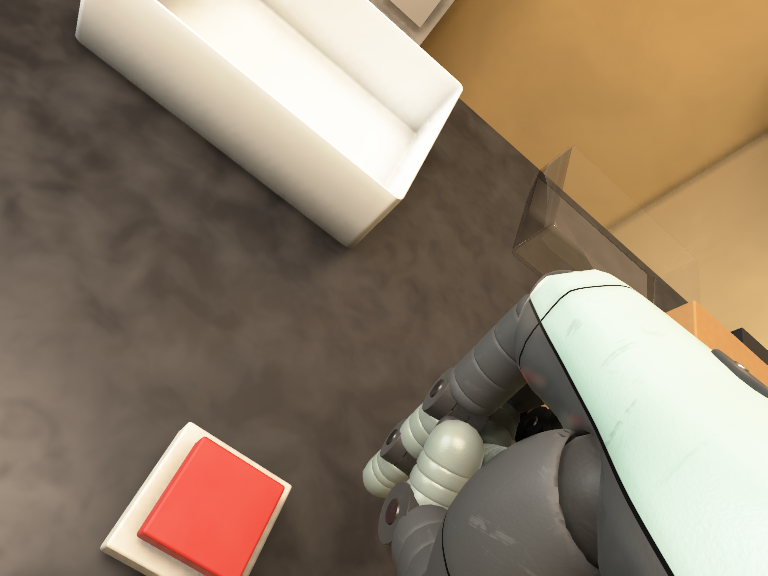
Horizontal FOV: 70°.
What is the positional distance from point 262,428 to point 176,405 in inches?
2.52

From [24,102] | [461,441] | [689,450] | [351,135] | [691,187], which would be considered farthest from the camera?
[691,187]

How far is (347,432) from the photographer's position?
0.444 metres

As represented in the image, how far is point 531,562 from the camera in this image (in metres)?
0.091

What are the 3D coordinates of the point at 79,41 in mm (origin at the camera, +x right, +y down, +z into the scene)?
(-257, -208, 465)

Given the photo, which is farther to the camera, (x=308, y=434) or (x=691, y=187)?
(x=691, y=187)

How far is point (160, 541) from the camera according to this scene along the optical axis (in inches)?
11.44

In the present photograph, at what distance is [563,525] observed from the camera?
3.48 inches

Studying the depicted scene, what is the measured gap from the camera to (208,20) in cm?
56.2

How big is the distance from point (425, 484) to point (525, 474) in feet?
0.182

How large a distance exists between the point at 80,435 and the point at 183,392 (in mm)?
68

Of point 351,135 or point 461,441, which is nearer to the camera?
point 461,441

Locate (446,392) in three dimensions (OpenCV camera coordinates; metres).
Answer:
(0.018, 0.030, 0.157)

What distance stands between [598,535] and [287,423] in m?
0.359

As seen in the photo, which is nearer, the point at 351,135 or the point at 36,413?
the point at 36,413

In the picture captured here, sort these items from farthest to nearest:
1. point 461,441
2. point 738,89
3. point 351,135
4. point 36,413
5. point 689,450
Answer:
1. point 738,89
2. point 351,135
3. point 36,413
4. point 461,441
5. point 689,450

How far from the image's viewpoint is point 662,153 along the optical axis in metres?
1.891

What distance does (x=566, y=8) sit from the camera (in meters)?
1.686

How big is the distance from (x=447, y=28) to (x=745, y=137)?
1.026m

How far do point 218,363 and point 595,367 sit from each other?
0.353 metres

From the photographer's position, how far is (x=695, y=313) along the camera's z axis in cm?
46.9

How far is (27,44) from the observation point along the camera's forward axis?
1.449 feet

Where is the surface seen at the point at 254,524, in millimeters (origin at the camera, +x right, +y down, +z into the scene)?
(-75, 137, 319)
